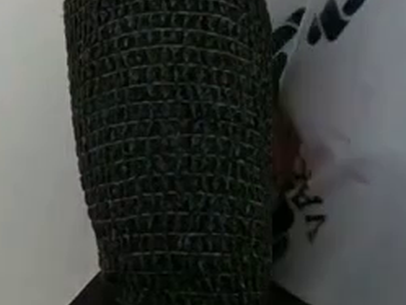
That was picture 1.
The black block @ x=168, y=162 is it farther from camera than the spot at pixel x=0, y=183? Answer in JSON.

{"estimate": false}

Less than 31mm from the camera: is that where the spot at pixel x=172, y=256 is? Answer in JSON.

{"estimate": false}

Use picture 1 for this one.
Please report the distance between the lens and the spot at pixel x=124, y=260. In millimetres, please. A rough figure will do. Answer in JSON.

{"estimate_mm": 78}

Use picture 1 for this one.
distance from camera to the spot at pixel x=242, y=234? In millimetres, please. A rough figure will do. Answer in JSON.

{"estimate_mm": 79}

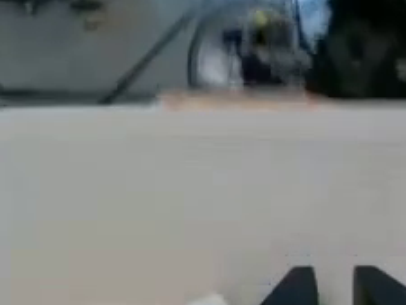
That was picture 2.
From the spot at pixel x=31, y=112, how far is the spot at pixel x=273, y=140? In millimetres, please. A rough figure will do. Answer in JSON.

{"estimate_mm": 202}

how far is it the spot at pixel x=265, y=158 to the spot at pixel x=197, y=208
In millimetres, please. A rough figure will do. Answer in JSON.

{"estimate_mm": 82}

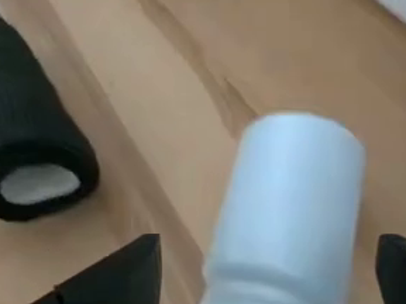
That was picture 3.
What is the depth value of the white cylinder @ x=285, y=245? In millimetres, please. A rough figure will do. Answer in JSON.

{"estimate_mm": 113}

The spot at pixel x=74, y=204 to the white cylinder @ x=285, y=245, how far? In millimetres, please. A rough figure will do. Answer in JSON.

{"estimate_mm": 84}

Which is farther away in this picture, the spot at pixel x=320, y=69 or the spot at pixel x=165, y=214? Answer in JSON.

{"estimate": "spot at pixel x=320, y=69"}

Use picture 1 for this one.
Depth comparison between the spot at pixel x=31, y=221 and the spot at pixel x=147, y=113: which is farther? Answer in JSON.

{"estimate": "spot at pixel x=31, y=221"}

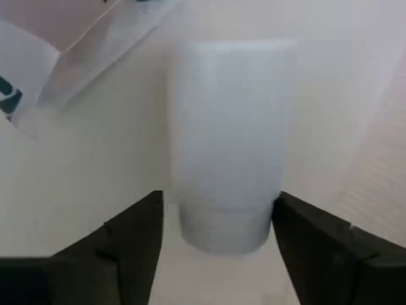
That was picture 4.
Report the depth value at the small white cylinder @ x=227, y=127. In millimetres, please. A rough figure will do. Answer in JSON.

{"estimate_mm": 82}

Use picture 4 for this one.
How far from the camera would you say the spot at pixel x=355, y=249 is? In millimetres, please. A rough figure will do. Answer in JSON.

{"estimate_mm": 61}

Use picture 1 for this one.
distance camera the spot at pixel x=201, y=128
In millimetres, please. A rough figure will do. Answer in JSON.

{"estimate_mm": 79}

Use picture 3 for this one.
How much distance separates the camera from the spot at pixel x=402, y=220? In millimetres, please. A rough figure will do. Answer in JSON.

{"estimate_mm": 146}

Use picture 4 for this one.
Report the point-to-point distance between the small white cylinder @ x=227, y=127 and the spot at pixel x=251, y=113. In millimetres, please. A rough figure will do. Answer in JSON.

{"estimate_mm": 8}

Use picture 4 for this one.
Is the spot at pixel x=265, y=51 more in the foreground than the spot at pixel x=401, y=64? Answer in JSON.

{"estimate": true}

